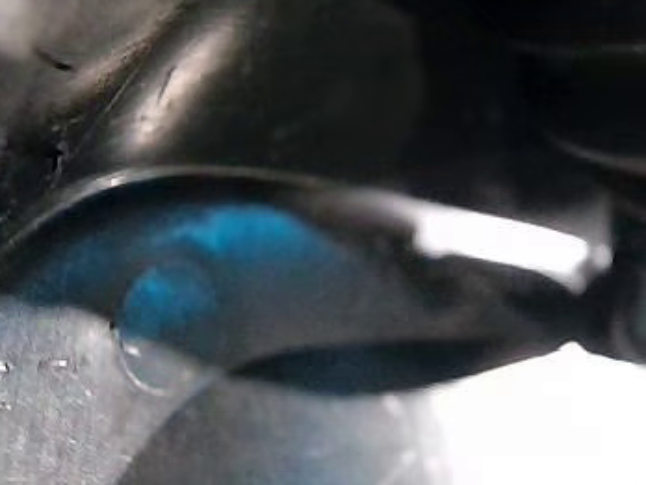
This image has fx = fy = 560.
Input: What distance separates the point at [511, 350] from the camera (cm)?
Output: 9.6 cm from the camera.
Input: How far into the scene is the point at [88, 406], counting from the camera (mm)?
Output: About 81 mm.
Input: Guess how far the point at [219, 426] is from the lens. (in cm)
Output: 8.4 cm, roughly.
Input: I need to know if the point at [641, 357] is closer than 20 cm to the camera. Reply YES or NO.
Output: YES
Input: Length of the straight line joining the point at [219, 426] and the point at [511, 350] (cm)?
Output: I'd say 5.0 cm.
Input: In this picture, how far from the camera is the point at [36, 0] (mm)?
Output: Estimated at 77 mm.
